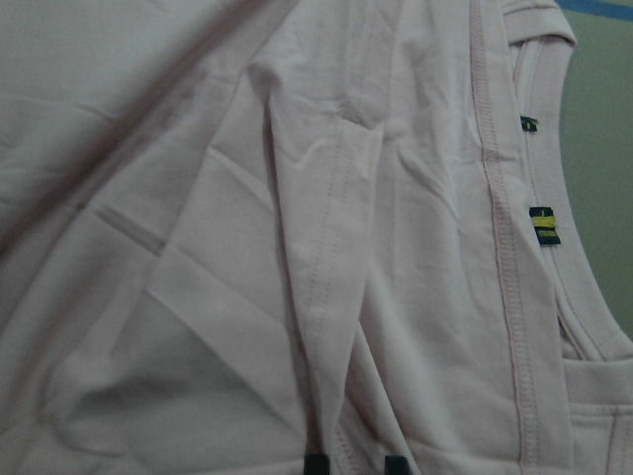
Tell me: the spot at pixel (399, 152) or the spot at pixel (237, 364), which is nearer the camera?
The spot at pixel (237, 364)
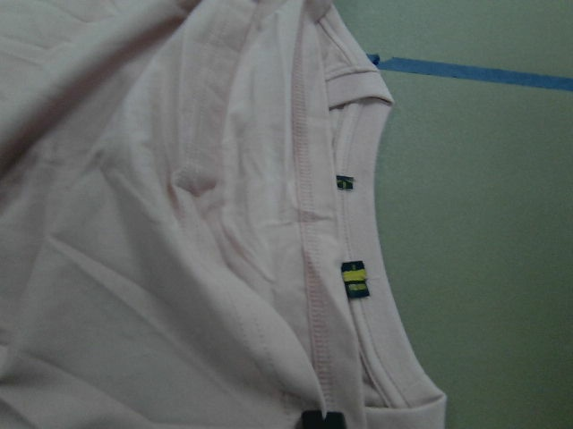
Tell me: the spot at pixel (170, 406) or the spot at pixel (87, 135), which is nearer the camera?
The spot at pixel (170, 406)
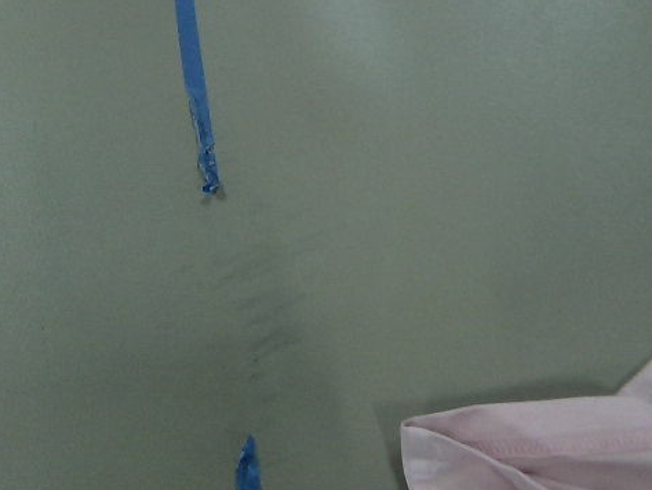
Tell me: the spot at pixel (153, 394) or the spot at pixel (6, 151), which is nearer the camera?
The spot at pixel (153, 394)
